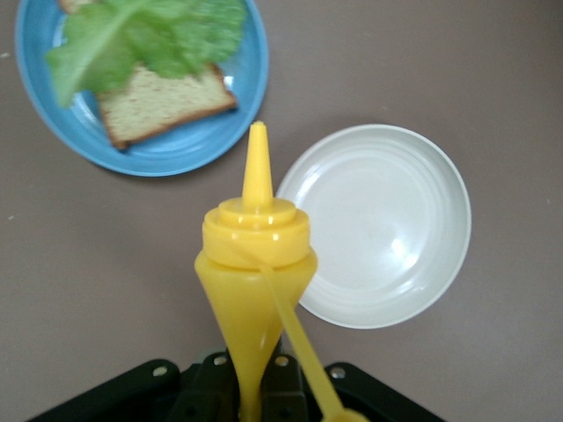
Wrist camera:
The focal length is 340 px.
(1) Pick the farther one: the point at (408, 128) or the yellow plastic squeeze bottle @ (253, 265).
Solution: the point at (408, 128)
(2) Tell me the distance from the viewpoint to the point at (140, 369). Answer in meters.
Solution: 0.111 m
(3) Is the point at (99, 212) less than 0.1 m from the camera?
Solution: no
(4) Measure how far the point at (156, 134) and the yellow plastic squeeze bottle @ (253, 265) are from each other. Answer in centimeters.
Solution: 22.6 cm
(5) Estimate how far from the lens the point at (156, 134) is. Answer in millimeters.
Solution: 296 mm
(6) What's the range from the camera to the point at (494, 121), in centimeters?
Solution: 35.2 cm
